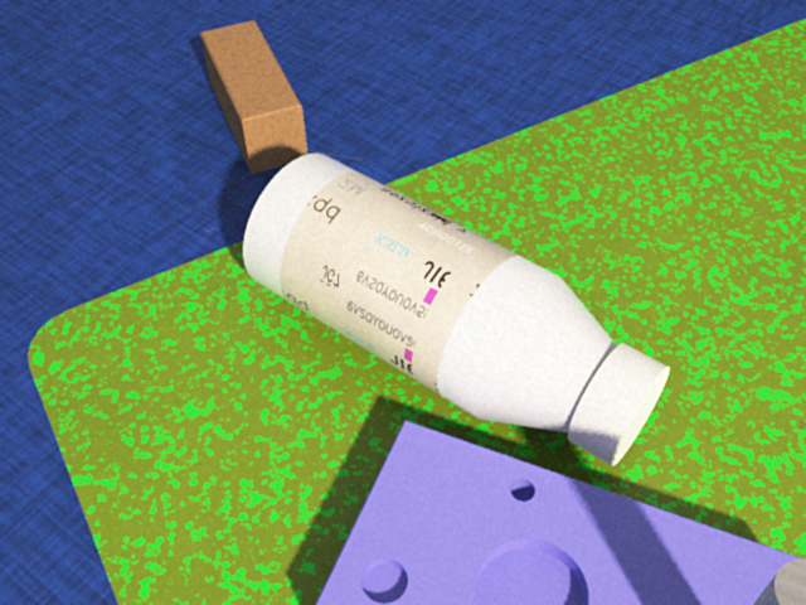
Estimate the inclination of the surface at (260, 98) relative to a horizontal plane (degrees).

0

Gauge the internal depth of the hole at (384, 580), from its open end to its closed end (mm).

4

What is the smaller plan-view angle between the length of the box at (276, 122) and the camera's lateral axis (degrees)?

68

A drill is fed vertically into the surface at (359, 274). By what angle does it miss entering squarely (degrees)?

45

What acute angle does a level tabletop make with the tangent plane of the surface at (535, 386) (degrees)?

59

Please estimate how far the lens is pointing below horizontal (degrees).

50

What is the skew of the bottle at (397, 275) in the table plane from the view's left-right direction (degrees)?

37

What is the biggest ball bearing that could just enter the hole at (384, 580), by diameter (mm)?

11

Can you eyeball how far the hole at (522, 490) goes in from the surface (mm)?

6

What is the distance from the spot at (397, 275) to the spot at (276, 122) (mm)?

106

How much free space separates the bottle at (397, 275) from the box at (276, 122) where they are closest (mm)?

41

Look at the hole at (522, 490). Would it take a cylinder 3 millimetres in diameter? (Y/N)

Y.

